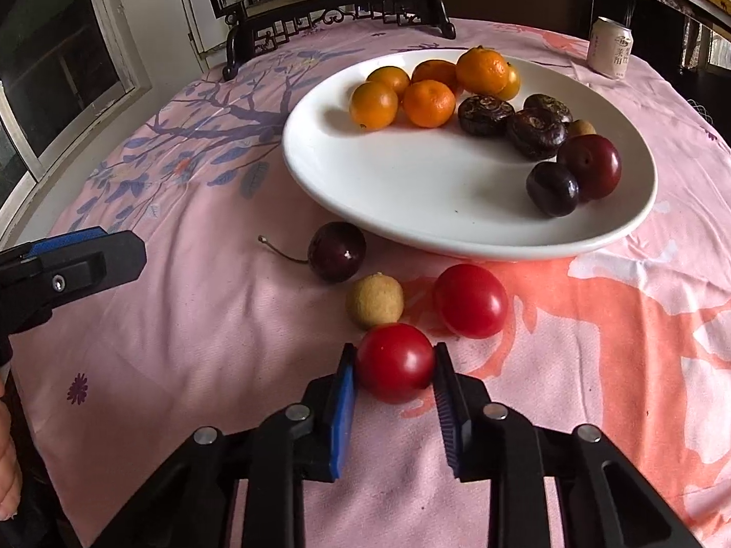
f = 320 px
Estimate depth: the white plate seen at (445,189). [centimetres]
17.5 centimetres
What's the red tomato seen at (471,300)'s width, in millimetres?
30 millimetres
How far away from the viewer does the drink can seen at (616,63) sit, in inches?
11.3 inches
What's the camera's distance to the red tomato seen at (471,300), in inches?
4.6 inches
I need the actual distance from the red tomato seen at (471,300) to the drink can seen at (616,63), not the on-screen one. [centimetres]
45.0 centimetres
